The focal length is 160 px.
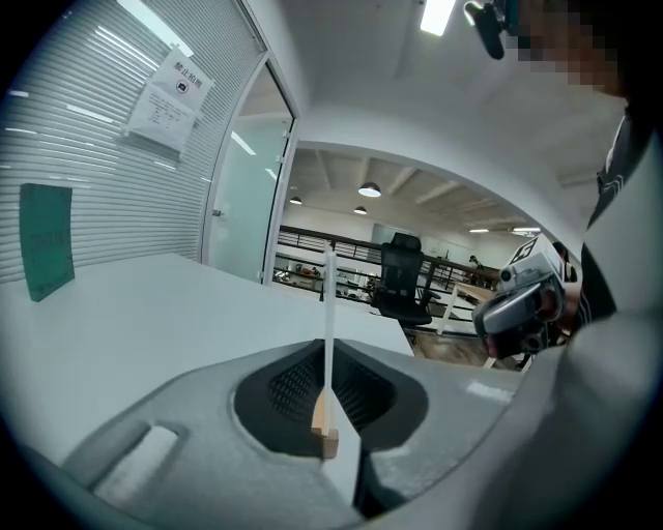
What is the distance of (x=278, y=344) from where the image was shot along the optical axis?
263 millimetres

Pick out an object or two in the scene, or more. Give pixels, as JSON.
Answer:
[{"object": "posted notice", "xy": [168, 102]}]

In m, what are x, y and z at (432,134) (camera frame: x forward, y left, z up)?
(1.526, -1.414, 1.745)

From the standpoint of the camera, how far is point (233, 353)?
211mm

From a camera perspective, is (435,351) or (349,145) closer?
(435,351)

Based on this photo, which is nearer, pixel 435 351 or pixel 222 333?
pixel 222 333

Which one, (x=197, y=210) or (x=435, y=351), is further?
(x=435, y=351)

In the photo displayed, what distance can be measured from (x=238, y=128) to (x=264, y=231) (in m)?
1.063

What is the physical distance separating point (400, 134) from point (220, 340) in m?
2.518

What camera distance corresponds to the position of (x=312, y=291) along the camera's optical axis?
2.262 meters

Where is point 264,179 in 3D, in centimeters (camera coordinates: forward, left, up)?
(145.2, 65.9, 86.3)

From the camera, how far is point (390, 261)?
166.6 centimetres

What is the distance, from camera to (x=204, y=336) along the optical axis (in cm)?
22.0

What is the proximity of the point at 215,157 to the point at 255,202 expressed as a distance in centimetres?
68.9

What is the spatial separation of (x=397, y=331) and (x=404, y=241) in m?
1.485

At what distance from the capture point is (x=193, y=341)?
20.2 centimetres

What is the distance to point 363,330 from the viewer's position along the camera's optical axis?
36.7 centimetres

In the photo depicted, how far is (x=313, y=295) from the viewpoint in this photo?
2.167 m
